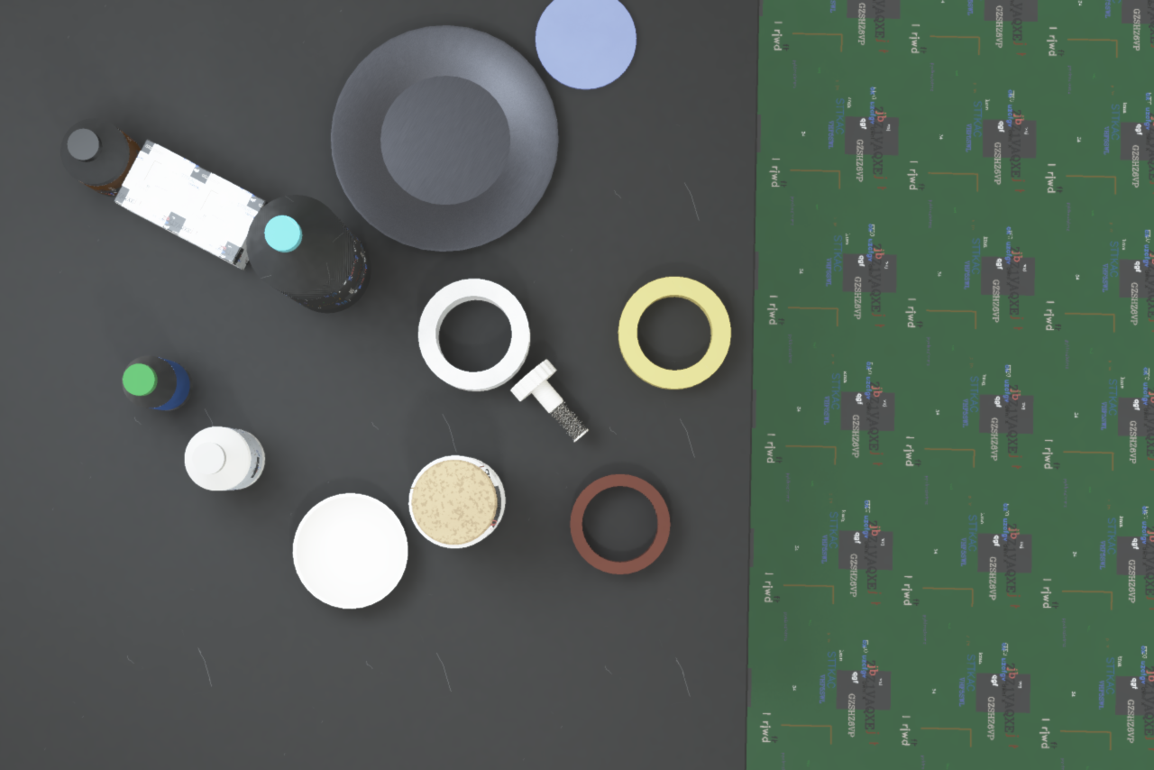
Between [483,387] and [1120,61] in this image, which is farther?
[1120,61]

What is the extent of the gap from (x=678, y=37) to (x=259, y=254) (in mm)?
525

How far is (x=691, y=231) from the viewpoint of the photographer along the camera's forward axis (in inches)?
79.78

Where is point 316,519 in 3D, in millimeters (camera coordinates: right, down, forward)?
(-260, 135, 1995)

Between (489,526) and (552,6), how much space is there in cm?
53.8

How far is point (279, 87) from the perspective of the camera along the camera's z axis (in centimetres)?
203.3

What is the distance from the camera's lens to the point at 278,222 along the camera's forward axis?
1.72m

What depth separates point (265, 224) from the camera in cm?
175.6

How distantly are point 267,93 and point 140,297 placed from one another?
24.4 cm

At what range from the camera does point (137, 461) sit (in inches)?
79.40

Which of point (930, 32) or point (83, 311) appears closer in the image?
point (83, 311)

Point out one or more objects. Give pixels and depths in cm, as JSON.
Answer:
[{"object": "plate", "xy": [444, 138], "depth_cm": 202.7}]

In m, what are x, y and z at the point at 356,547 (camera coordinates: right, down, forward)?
(-0.221, 0.163, 2.009)

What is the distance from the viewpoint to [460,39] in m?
2.02

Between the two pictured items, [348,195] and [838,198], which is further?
[838,198]

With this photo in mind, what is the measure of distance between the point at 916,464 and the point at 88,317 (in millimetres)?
1377

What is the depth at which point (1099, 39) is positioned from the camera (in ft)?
9.79

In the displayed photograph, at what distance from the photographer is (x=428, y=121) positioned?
79.83 inches
